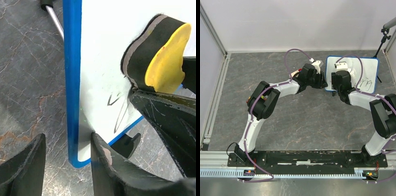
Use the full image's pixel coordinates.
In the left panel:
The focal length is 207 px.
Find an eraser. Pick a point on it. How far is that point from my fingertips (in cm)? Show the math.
Where the fingertips would meet: at (67, 138), depth ≈ 14.9 cm
Eraser: at (165, 55), depth ≈ 11.0 cm
Ahead = object depth - fingertip depth = 11.0 - 14.9 = -3.9 cm
Right of the fingertips ≈ 5.3 cm
Down from the fingertips ≈ -5.0 cm
Straight-line distance = √(ahead² + right² + down²) = √((-3.9)² + 5.3² + (-5.0)²) = 8.3 cm
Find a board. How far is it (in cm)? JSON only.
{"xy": [103, 55], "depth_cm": 10.0}
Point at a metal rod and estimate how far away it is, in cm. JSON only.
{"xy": [53, 16], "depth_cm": 18.7}
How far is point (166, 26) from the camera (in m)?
0.11
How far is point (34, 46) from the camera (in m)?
0.18
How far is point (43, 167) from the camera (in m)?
0.13
